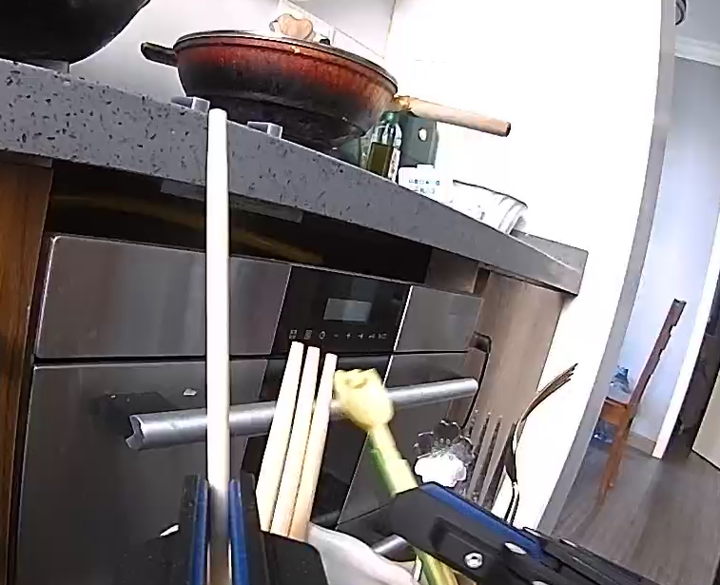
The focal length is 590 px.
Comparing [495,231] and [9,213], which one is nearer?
[9,213]

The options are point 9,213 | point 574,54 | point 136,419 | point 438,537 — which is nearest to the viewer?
point 438,537

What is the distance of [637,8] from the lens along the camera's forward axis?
1026 millimetres

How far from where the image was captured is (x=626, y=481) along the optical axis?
263.0 cm

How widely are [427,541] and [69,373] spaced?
0.235m

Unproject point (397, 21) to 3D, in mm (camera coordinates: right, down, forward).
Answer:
(124, -676, 1367)

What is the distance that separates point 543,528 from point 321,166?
1.098 meters

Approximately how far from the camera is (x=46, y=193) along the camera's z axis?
10.86 inches

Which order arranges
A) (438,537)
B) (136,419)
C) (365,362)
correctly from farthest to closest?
(365,362), (136,419), (438,537)

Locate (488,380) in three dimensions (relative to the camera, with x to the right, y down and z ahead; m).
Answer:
(0.202, 0.131, 0.888)

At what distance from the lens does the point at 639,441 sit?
3330 mm

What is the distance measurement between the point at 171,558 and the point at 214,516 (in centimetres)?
2.9

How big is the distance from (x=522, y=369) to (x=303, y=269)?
689 mm

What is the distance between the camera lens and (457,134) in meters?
1.275

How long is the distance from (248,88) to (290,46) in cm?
7.8

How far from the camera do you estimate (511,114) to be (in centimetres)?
120.2

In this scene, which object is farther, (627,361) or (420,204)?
(627,361)

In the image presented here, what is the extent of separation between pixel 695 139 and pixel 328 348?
3.404m

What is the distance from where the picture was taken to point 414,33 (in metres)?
1.343

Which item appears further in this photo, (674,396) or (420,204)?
(674,396)

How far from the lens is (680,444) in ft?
12.620

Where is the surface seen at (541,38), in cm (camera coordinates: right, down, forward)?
(42.2, -54.9, 115.9)

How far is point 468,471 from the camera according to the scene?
0.248m
